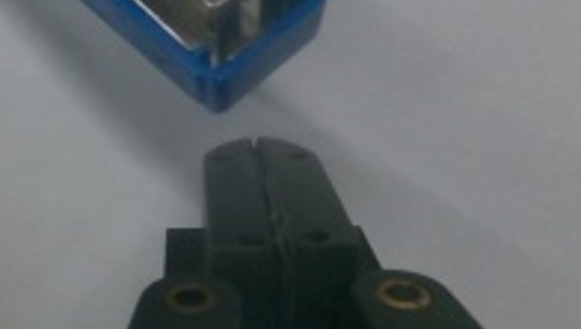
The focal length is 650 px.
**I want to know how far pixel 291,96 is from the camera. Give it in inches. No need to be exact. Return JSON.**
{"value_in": 5}

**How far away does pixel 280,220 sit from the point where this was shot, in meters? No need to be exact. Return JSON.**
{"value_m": 0.08}

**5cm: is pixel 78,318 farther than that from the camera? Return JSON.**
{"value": true}

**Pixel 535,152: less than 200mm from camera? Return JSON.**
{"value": true}

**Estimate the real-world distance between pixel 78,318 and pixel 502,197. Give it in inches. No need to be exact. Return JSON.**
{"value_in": 3}

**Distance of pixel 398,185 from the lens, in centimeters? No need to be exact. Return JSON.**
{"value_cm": 12}

